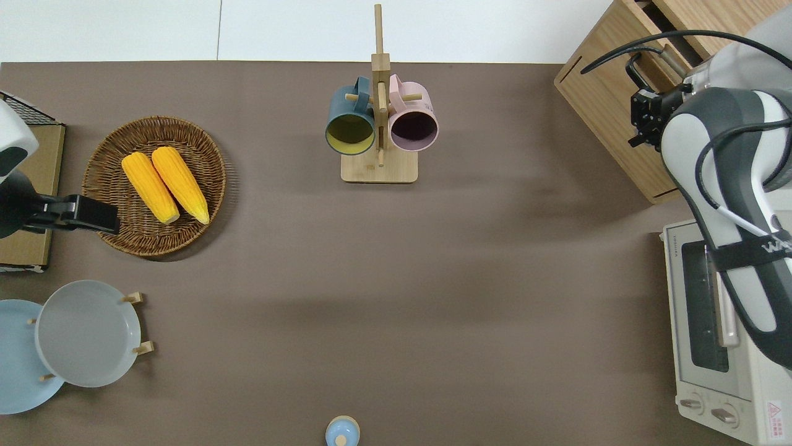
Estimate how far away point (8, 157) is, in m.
0.35
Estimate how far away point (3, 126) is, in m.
0.35
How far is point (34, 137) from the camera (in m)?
0.36
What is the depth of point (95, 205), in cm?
45.4
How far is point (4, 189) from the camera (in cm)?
38.4
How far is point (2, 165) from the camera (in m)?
0.35
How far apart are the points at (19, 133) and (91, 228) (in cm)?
15.2
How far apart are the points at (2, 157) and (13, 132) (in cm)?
2.2
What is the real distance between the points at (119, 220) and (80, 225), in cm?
5.2
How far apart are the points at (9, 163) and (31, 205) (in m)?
0.07
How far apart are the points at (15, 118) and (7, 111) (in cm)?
0.8
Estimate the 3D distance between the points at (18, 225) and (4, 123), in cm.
10.8
